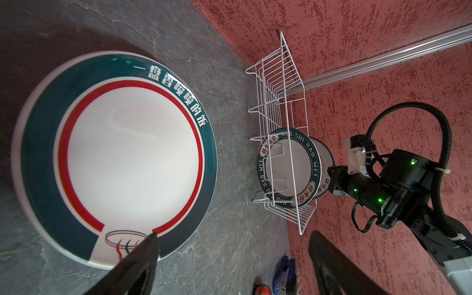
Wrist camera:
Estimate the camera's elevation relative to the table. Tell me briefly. The camera is at 19.6 cm.
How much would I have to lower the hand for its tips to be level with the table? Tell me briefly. The drop is 14.1 cm.
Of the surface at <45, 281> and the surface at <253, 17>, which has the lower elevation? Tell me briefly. The surface at <45, 281> is lower.
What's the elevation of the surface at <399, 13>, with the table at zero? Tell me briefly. It's 37.1 cm up.
